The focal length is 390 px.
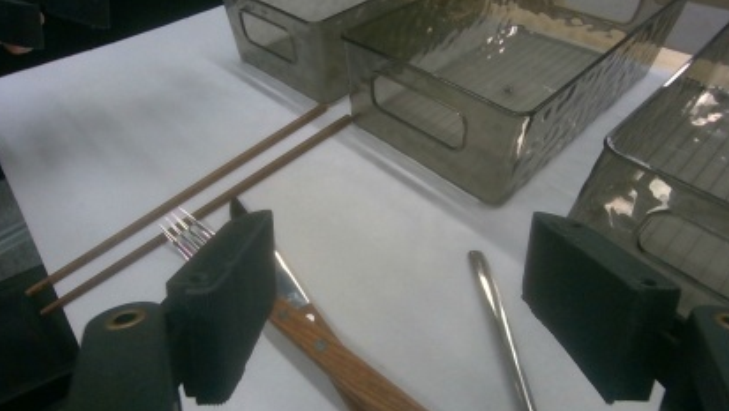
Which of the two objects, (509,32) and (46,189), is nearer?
(46,189)

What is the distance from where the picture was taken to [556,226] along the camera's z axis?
89 mm

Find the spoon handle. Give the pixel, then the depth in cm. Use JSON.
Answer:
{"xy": [503, 332], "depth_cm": 20.2}

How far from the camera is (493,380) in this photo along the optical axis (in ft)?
0.614

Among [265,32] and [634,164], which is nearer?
[634,164]

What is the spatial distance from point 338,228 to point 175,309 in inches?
7.54

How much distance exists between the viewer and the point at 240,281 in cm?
7.6

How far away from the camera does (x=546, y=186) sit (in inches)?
10.74

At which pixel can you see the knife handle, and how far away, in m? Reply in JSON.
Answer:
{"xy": [345, 358], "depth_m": 0.176}

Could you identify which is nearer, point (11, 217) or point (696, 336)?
point (696, 336)

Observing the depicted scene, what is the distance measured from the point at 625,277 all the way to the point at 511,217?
0.634 feet

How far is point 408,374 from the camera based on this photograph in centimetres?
19.1

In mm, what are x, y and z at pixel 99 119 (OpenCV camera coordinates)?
(-248, -81, 358)

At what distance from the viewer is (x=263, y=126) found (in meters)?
0.338

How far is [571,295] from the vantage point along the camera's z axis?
0.270 ft

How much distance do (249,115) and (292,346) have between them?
22.6 cm

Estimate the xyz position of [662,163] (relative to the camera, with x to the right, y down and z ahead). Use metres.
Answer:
(0.218, -0.031, 0.278)

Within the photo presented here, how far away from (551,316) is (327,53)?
0.284m

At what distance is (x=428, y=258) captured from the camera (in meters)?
0.237
